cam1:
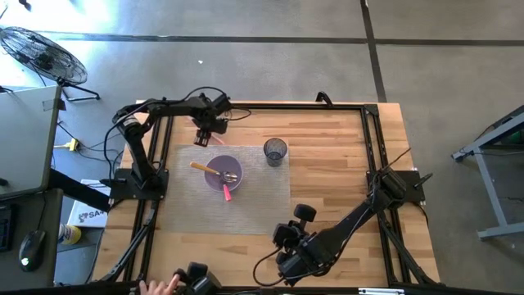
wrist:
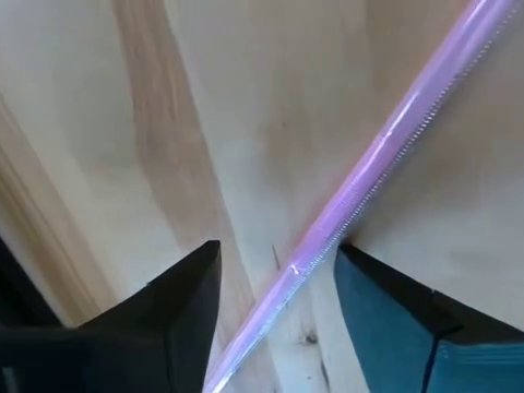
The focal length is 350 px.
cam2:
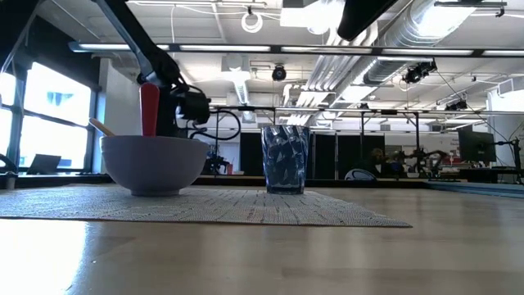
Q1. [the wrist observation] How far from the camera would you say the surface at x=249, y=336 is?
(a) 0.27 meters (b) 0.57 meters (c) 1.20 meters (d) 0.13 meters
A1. (d)

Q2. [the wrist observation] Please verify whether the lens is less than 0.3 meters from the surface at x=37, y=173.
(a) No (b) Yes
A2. (b)

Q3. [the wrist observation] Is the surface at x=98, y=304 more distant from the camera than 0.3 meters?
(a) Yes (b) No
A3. (b)

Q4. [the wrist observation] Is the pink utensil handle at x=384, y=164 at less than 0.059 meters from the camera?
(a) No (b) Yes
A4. (a)

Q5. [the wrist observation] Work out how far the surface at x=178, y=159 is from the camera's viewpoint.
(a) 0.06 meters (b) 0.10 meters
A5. (b)

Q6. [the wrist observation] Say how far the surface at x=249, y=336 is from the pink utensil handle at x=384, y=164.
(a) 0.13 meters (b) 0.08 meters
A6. (b)

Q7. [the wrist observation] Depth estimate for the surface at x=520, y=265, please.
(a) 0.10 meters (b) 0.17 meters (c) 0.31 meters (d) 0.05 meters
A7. (a)

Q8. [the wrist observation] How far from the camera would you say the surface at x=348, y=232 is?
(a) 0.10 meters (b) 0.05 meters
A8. (a)

